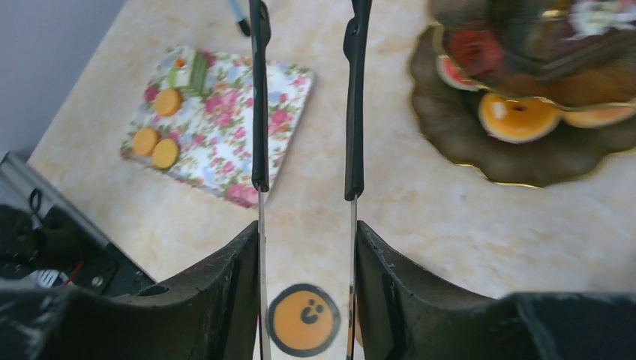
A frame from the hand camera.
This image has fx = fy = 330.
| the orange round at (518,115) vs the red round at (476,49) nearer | The red round. |
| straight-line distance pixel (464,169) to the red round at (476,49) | 6in. |
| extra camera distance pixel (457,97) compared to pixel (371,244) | 10in. |
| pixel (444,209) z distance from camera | 14in. |
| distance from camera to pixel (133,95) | 23in. |
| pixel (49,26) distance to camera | 24in. |
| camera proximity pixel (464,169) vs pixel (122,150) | Pixel (464,169). |
